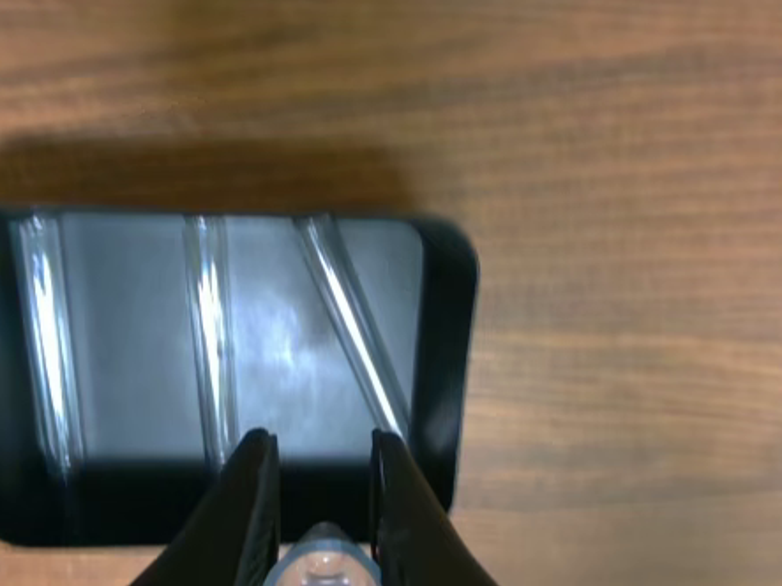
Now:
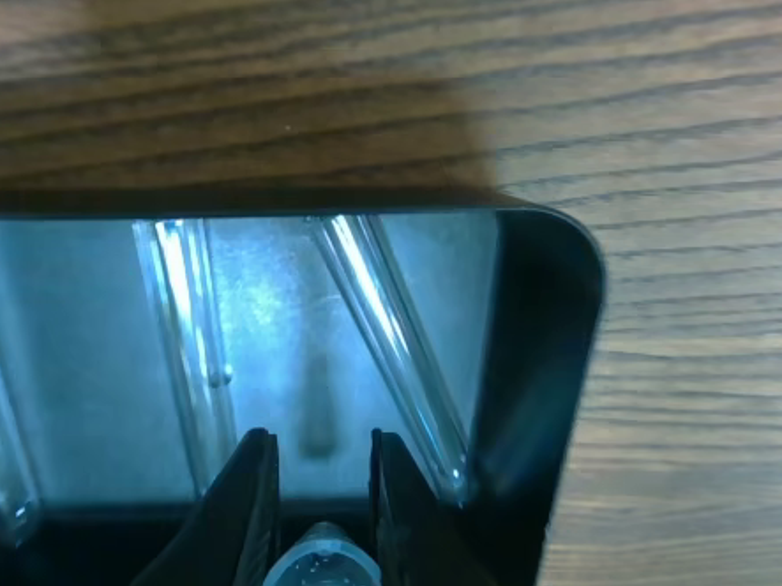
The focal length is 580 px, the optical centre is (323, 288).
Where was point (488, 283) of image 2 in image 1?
[417, 285]
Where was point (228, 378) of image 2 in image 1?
[233, 351]
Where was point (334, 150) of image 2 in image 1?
[312, 190]
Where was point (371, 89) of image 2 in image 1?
[336, 152]
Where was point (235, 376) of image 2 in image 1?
[238, 349]
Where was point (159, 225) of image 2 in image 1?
[194, 236]
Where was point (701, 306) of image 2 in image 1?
[571, 309]
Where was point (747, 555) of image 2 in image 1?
[637, 524]
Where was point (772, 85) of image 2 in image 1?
[595, 158]
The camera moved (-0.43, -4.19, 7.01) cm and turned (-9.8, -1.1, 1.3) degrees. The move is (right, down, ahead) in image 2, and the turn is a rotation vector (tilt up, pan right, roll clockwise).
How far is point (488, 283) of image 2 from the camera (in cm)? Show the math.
Same point in image 1: (417, 285)
Lens distortion: small
Without the rotation = (417, 285) rotated by (9.8, 1.1, -1.3) degrees = (429, 182)
Shift in y = 182 - 283 = -101 px
Pixels from centre = 182 - 288 = -106 px
Depth = (focal length × move down - pixels from centre × move ahead) / shift = (580 × (-4.19) - (-106) × 7.01) / (-101) = (-2430.2 - (-743.06)) / (-101) = -1687.14 / (-101) = 16.7 cm
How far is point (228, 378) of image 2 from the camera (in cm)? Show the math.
Same point in image 1: (233, 351)
Lens distortion: small
Without the rotation = (233, 351) rotated by (9.8, 1.1, -1.3) degrees = (245, 253)
Shift in y = 253 - 378 = -125 px
Pixels from centre = 253 - 288 = -35 px
Depth = (focal length × move down - pixels from centre × move ahead) / shift = (580 × (-4.19) - (-35) × 7.01) / (-125) = (-2430.2 - (-245.35)) / (-125) = -2184.85 / (-125) = 17.5 cm
